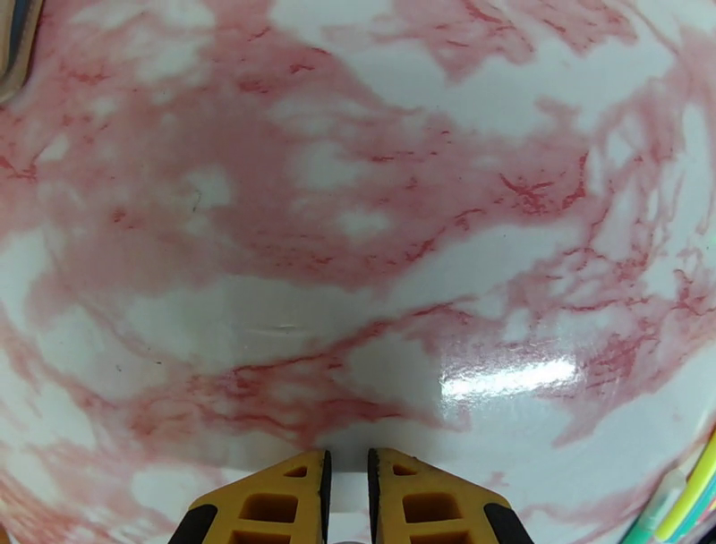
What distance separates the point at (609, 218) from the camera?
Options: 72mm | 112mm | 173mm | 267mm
72mm

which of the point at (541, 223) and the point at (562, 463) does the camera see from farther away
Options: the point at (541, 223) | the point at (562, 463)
the point at (562, 463)

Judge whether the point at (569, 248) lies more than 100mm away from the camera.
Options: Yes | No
No

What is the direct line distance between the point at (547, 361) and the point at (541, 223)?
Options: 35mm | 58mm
35mm

